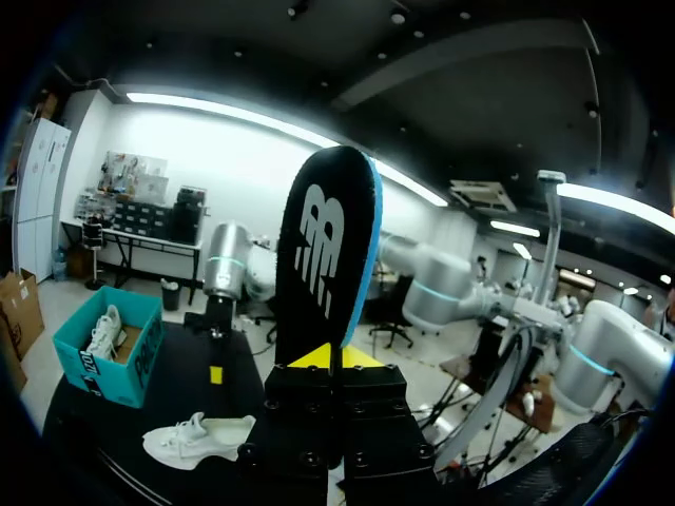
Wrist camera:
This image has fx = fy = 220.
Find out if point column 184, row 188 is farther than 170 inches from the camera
Nope
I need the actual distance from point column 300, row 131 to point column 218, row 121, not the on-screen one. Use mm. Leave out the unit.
1239
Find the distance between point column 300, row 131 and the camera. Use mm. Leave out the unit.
2557
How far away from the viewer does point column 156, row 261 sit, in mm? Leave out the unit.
2363
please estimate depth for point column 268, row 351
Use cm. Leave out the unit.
200.7
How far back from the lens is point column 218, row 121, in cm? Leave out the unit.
239.2
